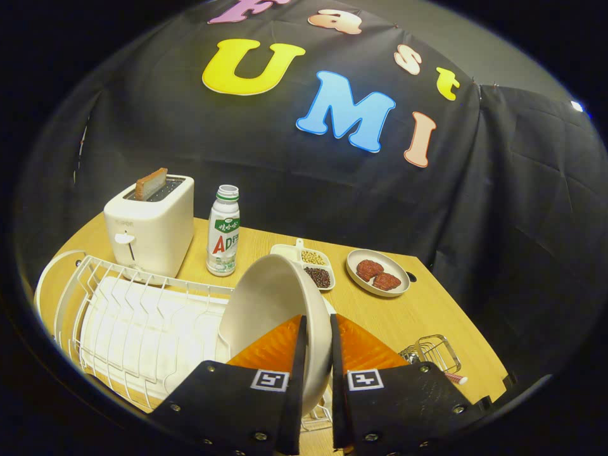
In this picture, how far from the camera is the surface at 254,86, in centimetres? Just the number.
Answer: 48.9
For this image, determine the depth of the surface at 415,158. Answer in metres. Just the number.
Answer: 0.744
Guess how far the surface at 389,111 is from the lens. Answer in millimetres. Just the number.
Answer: 632
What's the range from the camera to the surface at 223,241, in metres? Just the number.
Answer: 0.327
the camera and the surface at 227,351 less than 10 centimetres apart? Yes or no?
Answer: No
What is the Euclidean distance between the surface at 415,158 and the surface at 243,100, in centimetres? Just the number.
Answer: 71.2
